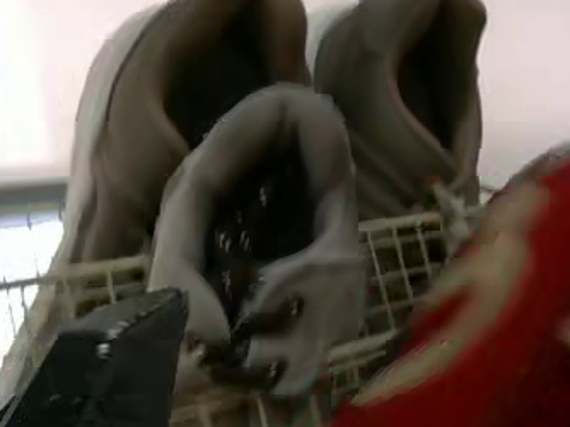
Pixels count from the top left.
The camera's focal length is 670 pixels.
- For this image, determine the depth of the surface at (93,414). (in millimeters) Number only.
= 68
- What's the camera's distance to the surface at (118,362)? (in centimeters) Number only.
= 7.5
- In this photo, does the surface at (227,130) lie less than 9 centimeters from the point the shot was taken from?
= no
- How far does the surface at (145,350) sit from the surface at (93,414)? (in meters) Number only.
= 0.017
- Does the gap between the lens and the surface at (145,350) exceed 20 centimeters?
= no
